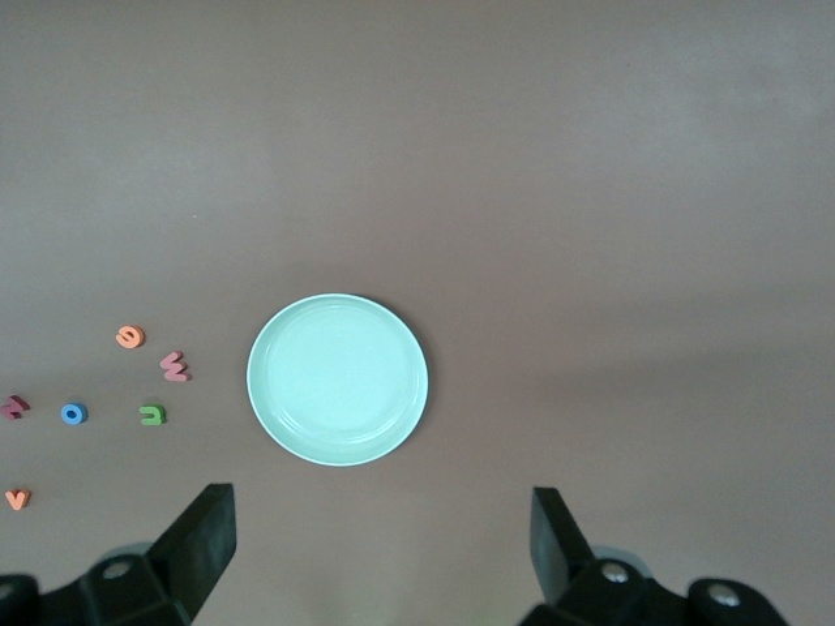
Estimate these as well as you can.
Question: 10 cm of clearance, enough for the round mint-green plate seen at (337, 377)?
Answer: No

Question: Can you tell how far the round mint-green plate seen at (337, 377) is from the camera? [cm] Round it.
Answer: 57 cm

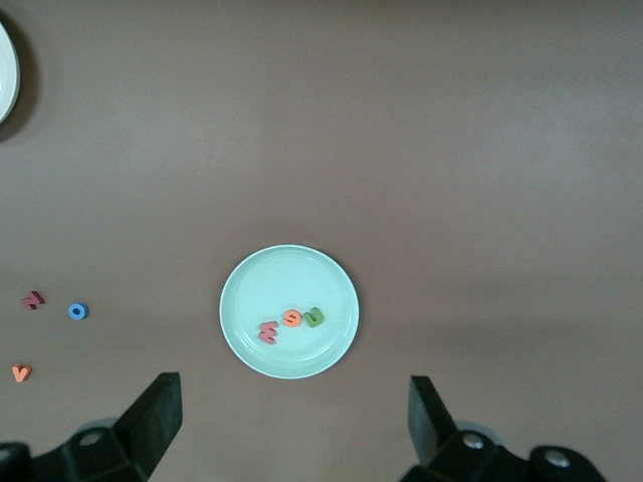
Question: Can you tell how far the round mint-green plate seen at (282, 278) is from the camera? [cm] Round it.
Answer: 57 cm

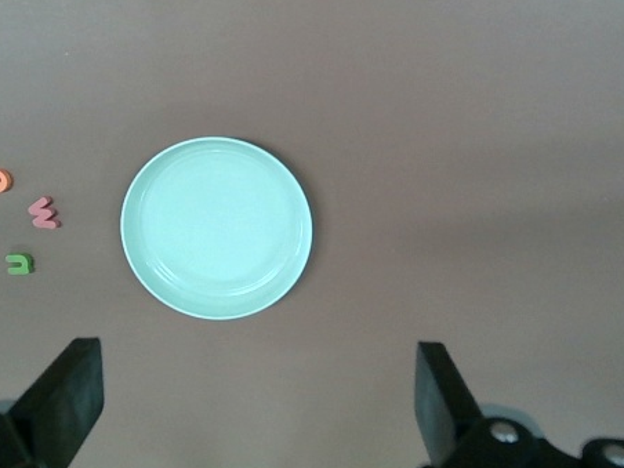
Question: Can you tell how far the round mint-green plate seen at (217, 232) is from the camera? [cm] Round it.
Answer: 58 cm

